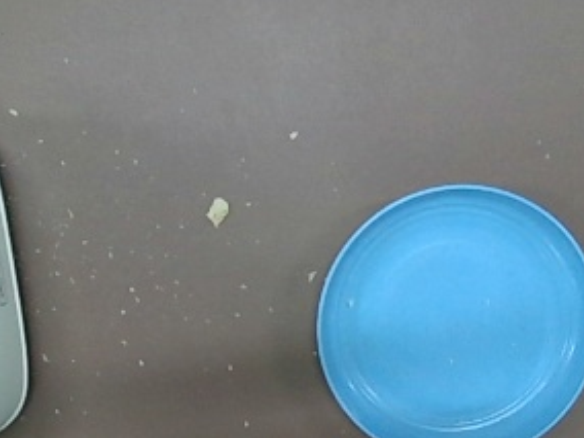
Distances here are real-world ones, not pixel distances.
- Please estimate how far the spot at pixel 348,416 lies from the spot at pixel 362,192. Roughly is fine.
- The distance separating the spot at pixel 348,416 and the spot at pixel 362,192 is roughly 159 millimetres.
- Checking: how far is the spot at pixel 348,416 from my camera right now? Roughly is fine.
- The camera depth at the spot at pixel 348,416 is 554 millimetres.
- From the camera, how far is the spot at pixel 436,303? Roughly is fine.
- The picture puts the spot at pixel 436,303 at a depth of 566 millimetres.
